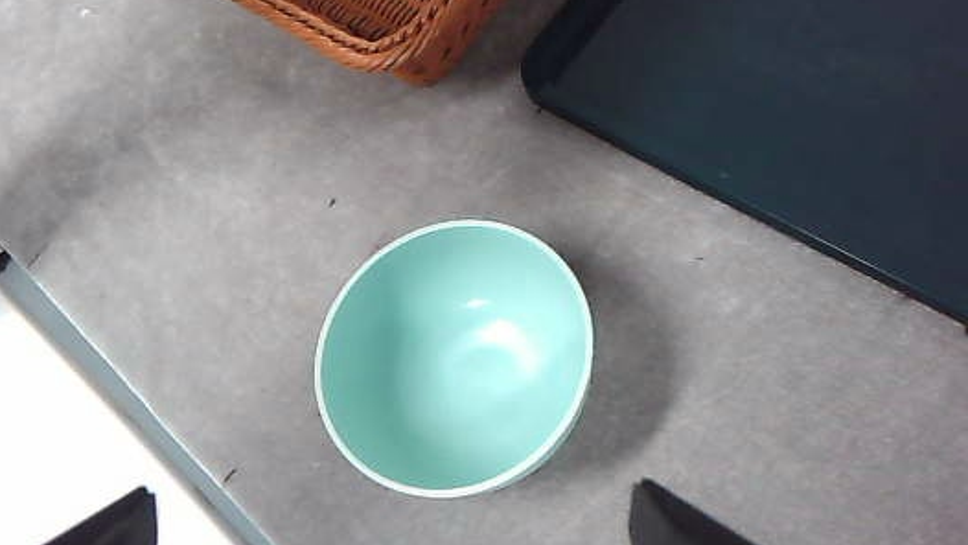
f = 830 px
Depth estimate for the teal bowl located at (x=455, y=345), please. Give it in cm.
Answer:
39.5
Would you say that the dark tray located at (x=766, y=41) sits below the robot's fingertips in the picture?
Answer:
no
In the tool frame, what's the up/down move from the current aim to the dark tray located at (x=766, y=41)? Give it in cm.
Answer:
up 4.8
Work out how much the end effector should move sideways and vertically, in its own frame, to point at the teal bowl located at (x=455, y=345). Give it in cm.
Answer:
right 2.9 and down 8.6
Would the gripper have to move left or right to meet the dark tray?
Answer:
right
